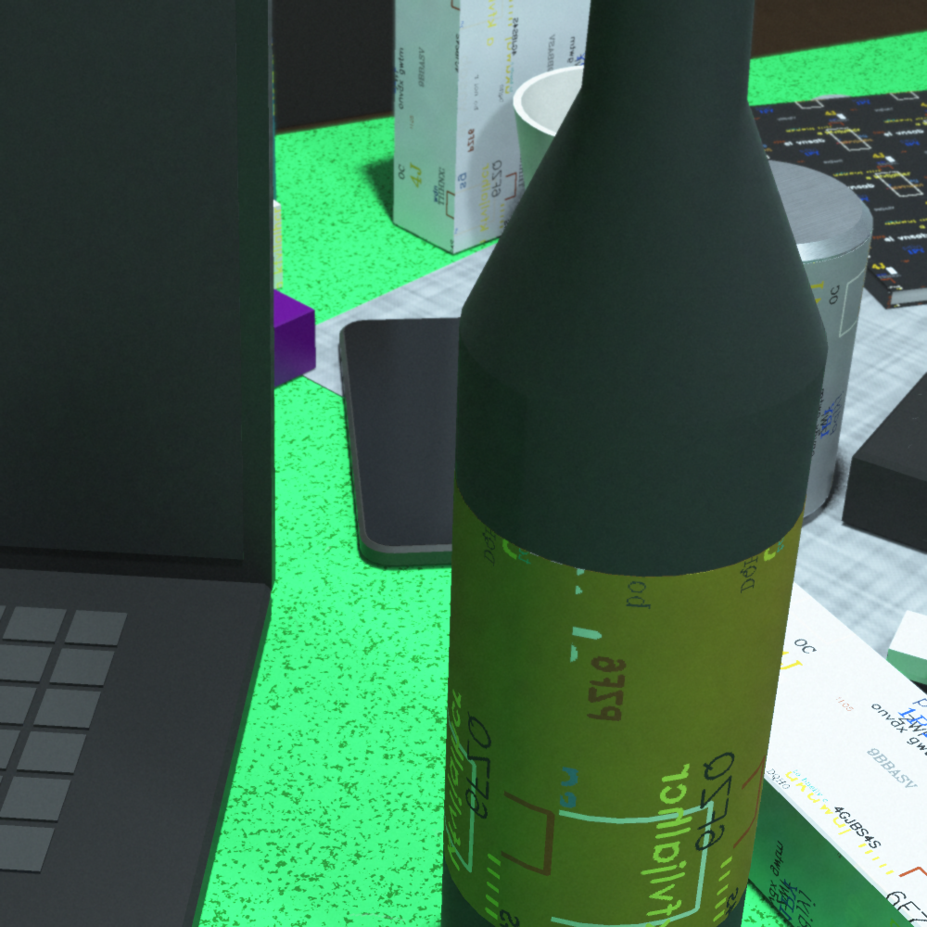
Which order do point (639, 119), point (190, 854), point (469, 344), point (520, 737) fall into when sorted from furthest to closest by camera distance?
1. point (190, 854)
2. point (520, 737)
3. point (469, 344)
4. point (639, 119)

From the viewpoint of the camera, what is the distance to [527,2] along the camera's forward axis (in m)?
0.80

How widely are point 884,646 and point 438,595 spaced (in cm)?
14.4

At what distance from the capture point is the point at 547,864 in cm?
43.1

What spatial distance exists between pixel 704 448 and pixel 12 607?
297mm

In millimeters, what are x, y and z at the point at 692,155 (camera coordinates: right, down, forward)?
(43, -57, 356)

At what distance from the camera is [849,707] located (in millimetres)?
525

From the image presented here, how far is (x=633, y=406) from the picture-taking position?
36.4cm

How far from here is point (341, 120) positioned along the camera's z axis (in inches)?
98.09

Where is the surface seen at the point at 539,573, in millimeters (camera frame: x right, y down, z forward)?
(15, 22, 390)

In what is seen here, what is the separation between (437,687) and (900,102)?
512mm

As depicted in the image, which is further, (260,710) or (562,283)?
(260,710)

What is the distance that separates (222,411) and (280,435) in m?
0.12

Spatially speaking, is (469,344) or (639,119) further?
(469,344)

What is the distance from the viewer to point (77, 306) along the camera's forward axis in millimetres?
571

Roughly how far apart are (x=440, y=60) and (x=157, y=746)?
0.36 meters

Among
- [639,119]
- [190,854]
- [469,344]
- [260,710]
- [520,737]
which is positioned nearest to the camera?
[639,119]

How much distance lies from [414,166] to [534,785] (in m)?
0.46

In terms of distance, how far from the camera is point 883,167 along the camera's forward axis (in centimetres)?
90.0

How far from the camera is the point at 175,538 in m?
0.60

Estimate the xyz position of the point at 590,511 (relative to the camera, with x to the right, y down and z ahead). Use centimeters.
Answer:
(2.5, 0.9, 37.7)

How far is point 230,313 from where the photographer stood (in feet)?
1.87

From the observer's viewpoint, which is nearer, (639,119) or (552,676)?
(639,119)
